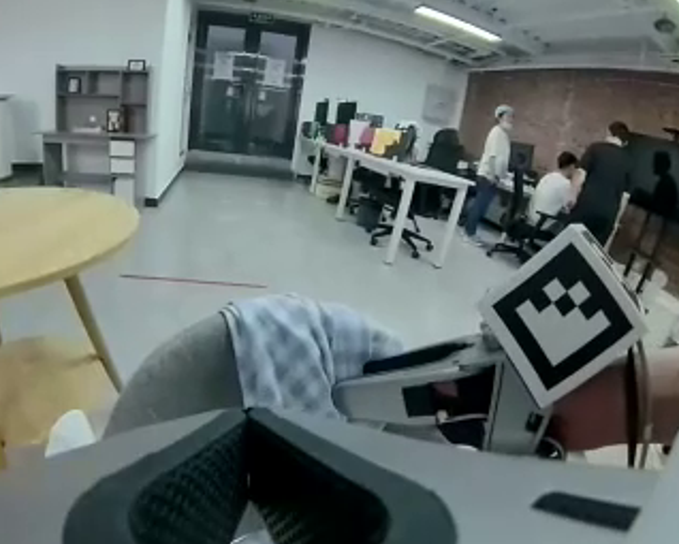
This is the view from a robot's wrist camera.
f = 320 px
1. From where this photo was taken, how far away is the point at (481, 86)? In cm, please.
It's about 510.5 cm away.
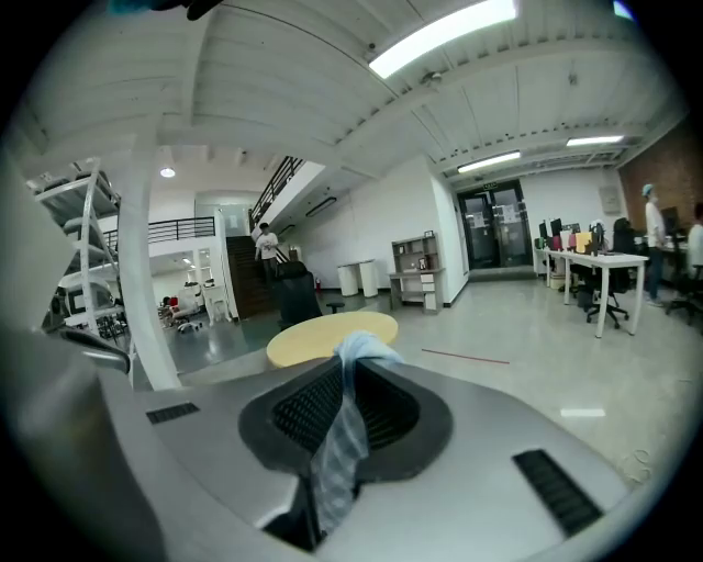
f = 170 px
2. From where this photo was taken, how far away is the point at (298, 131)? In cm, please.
It's about 167.9 cm away.
